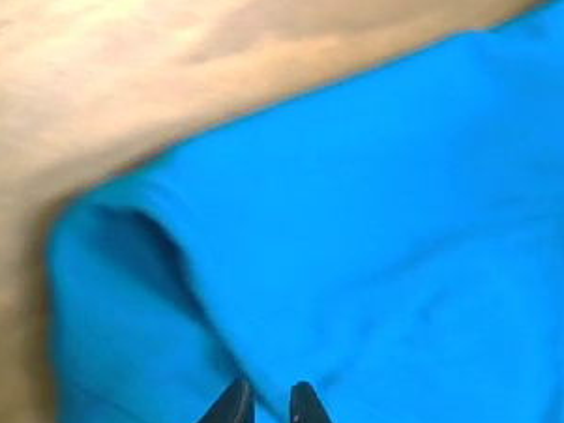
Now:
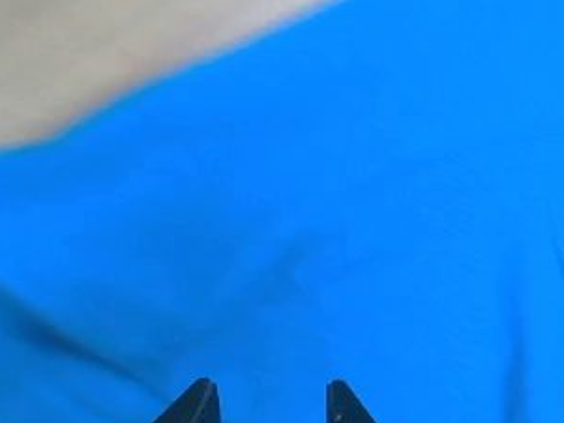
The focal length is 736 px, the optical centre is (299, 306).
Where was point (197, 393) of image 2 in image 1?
on the gripper
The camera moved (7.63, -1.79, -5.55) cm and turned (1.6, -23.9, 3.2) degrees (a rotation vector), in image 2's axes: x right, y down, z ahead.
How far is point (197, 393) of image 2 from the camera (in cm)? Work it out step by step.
Same point in image 1: it moves with the camera, so can't triangulate
Depth: about 13.7 cm
